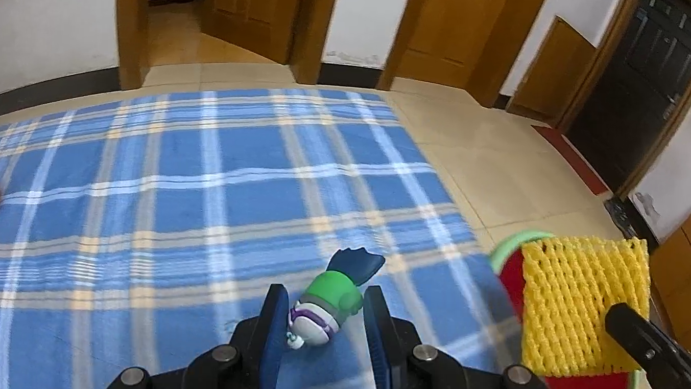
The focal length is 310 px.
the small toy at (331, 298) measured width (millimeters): 20
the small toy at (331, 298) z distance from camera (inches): 4.3
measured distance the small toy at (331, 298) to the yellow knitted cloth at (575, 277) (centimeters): 13.3
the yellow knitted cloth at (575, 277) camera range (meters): 0.128
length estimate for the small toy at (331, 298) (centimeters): 4.8
